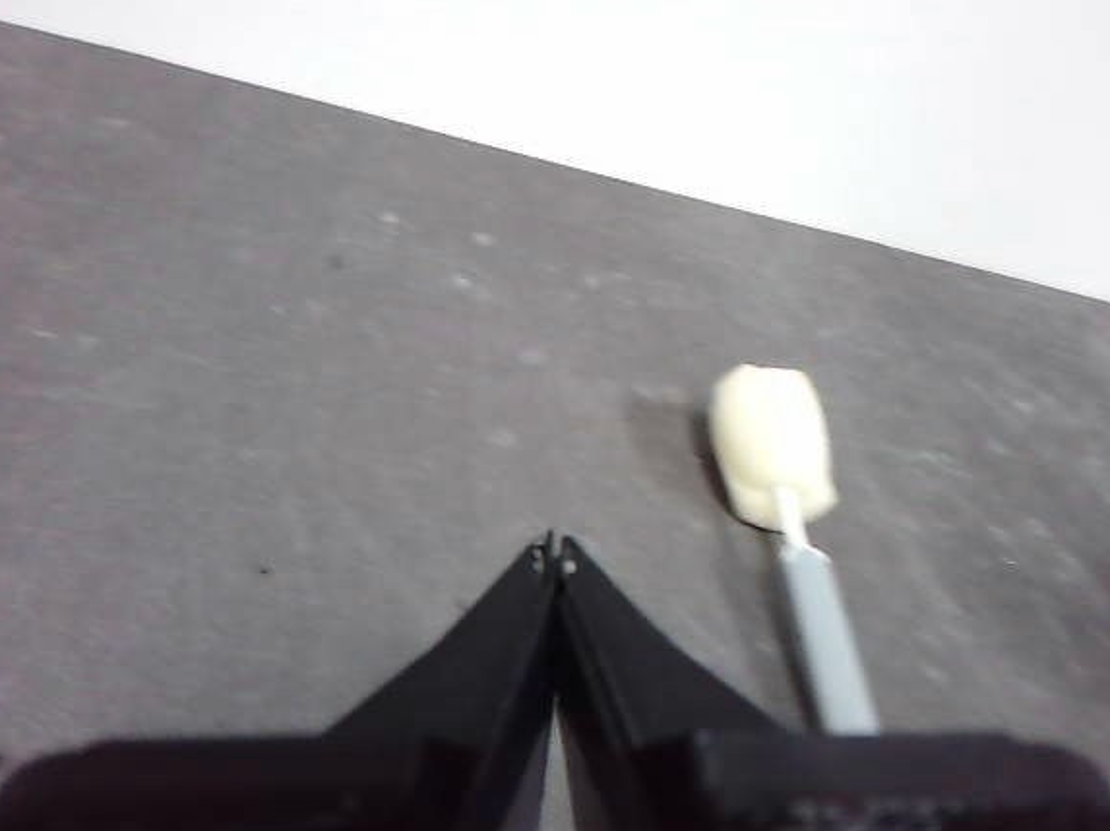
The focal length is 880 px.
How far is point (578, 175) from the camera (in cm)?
78.0
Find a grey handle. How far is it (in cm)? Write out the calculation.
Position in the image: (820, 618)
Edges: (800, 647), (850, 632)
Size in pixels = sqrt((850 - 800)^2 + (647 - 632)^2) = 52 px
True size ≈ 2.1 cm
Depth = focal length * true size / size in pixels = 880 * 2.1 / 52 = 35.5 cm
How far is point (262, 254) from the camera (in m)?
0.50
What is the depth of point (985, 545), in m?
0.48
